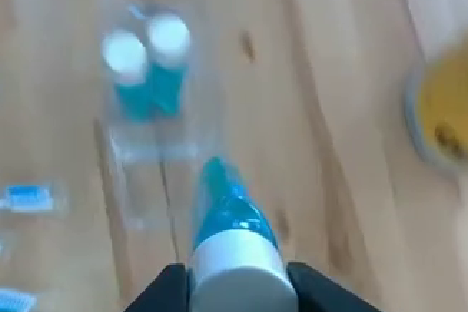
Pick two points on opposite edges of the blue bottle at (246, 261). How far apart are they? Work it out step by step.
Physical size ~ 1.9 cm
Edges: (192, 261), (282, 261)
Size in pixels = 282 - 192 = 90 px
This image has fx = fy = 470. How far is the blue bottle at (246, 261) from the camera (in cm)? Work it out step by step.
Depth = focal length * physical size / size in pixels = 470 * 1.9 / 90 = 9.9 cm
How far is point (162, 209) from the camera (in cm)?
34.7
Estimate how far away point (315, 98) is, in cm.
37.0
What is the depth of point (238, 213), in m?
0.119
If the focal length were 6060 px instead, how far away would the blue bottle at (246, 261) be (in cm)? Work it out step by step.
Depth = focal length * physical size / size in pixels = 6060 * 1.9 / 90 = 127.9 cm
